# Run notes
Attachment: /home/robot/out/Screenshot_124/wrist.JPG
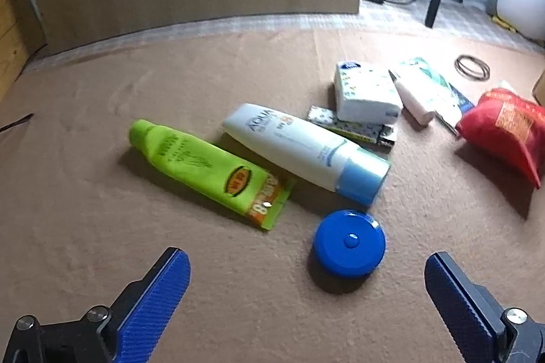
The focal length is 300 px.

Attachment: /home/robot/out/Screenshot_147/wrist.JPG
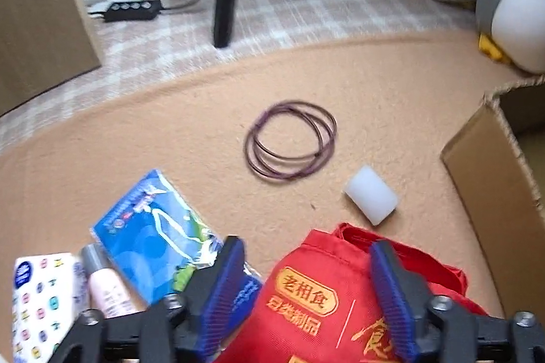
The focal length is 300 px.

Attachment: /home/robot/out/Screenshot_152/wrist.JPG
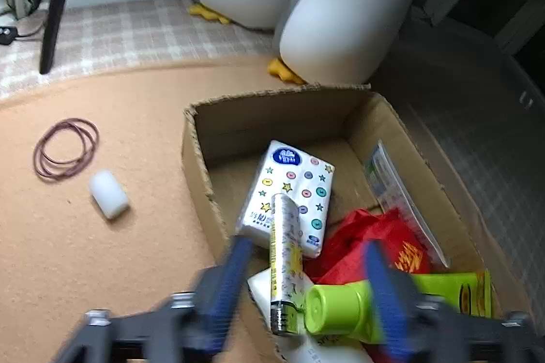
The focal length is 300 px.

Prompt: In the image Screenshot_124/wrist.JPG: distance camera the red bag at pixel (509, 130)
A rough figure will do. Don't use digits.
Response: twenty-three centimetres

